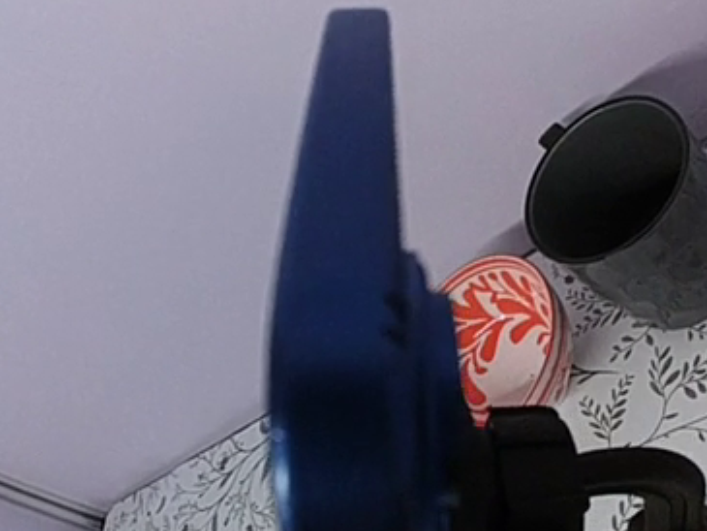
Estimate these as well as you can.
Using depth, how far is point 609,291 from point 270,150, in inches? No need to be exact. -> 9
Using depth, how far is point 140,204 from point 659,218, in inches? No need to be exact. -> 13
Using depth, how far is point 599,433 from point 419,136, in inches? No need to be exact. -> 8
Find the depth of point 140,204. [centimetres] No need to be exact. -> 44
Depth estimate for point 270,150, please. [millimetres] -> 401
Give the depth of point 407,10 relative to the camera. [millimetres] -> 324
